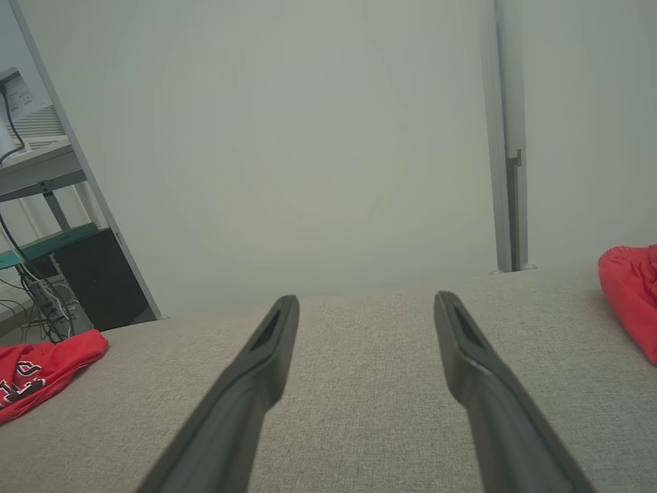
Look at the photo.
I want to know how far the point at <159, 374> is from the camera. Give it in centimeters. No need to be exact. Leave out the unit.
42
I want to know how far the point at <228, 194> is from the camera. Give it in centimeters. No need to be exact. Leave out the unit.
84
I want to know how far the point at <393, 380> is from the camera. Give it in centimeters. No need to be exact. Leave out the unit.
30
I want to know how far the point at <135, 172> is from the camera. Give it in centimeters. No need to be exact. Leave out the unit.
88
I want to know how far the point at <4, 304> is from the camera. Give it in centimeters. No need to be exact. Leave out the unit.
224
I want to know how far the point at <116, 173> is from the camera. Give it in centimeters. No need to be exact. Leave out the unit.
90
